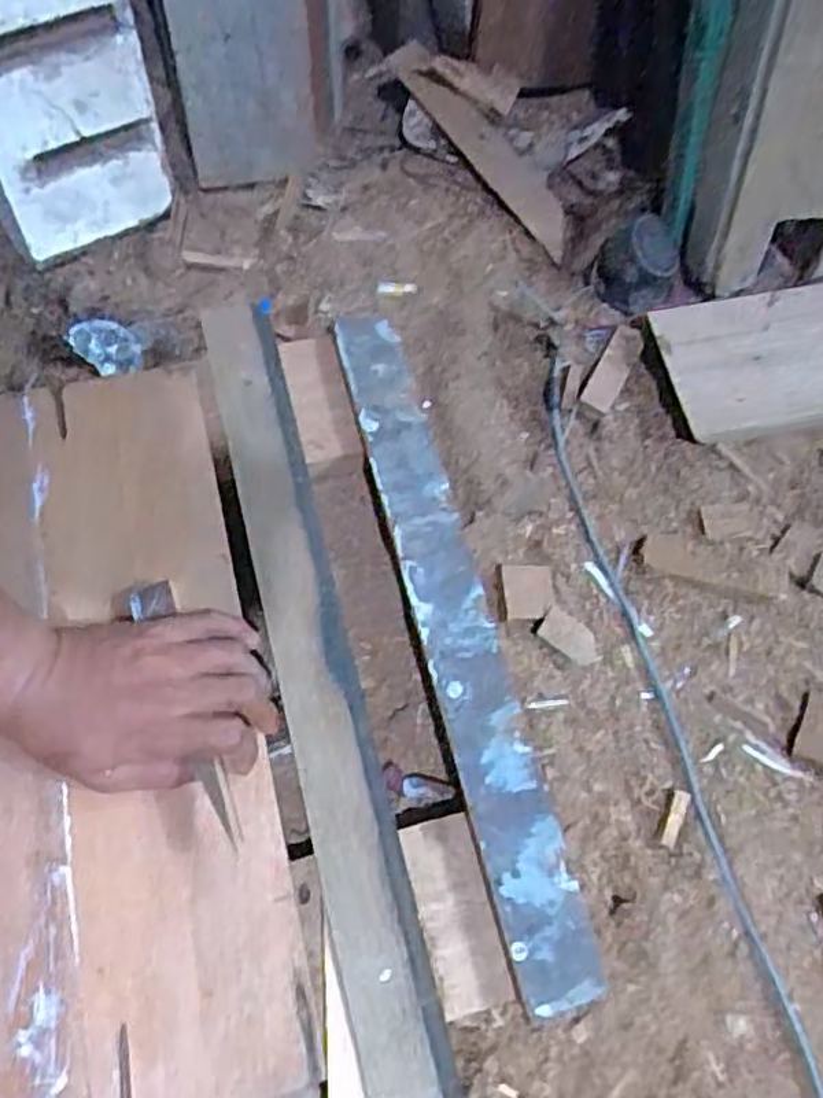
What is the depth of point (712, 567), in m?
0.582
